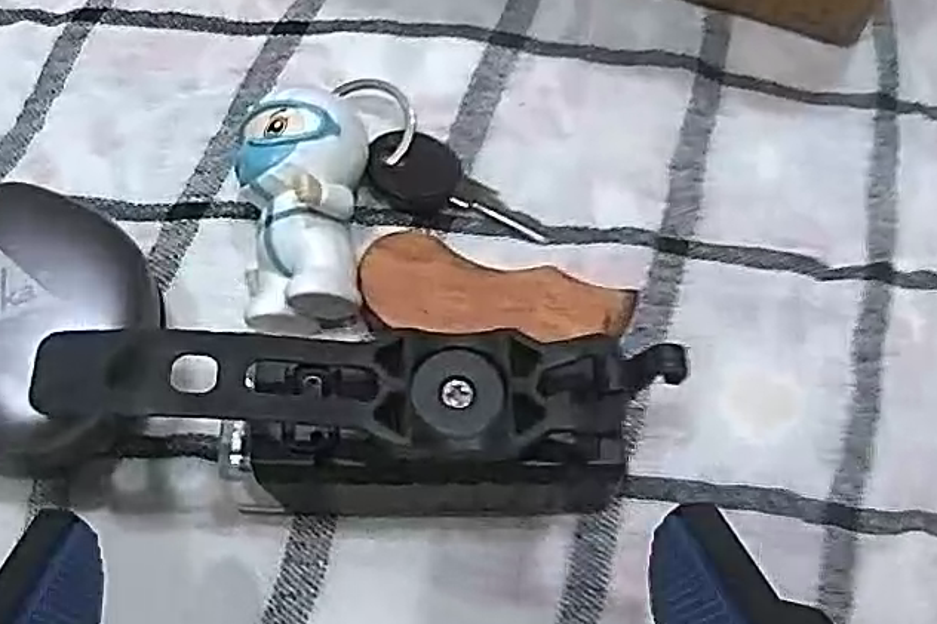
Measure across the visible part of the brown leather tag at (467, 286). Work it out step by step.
True size ≈ 5.4 cm
Edge pixels: (357, 275), (636, 304)
Size in the image = √((636 − 357)² + (304 − 275)²) = 281 px
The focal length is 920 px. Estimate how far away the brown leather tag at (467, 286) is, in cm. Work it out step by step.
Distance from the camera = focal length × true size ÷ size in the image = 920 × 5.4 ÷ 281 = 17.7 cm
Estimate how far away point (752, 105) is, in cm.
21.1
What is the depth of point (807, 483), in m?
0.164
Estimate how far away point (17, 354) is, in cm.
15.1
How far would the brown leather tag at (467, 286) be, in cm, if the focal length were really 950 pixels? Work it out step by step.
Distance from the camera = focal length × true size ÷ size in the image = 950 × 5.4 ÷ 281 = 18.3 cm
